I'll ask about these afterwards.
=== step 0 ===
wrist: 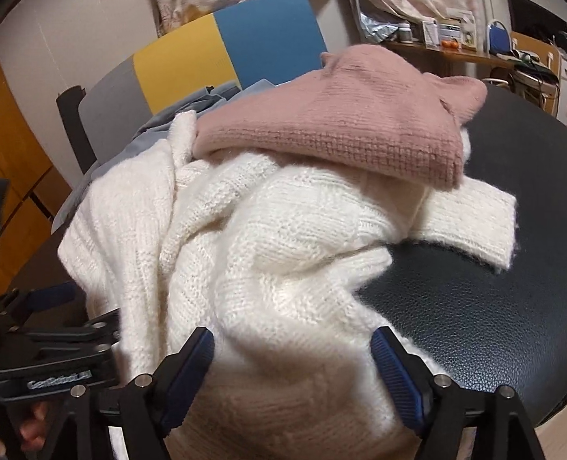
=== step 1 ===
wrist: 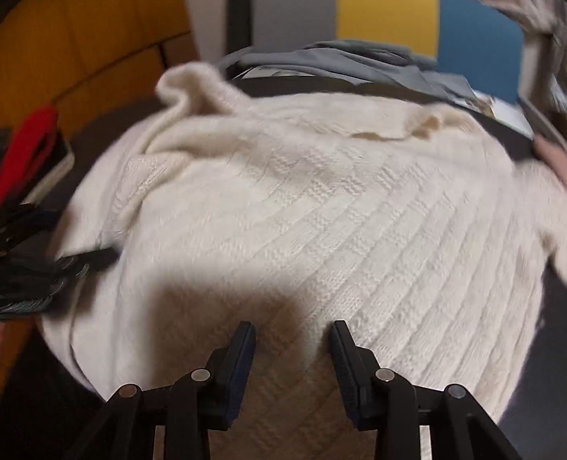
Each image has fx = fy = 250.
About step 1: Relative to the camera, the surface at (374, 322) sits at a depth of 107mm.
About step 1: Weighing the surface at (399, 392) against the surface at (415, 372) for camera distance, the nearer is the surface at (399, 392).
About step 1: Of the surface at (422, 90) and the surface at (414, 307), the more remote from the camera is the surface at (422, 90).
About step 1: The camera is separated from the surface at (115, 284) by 128mm.
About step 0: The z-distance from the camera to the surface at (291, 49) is 812mm.
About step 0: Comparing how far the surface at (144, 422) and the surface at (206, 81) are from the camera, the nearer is the surface at (144, 422).
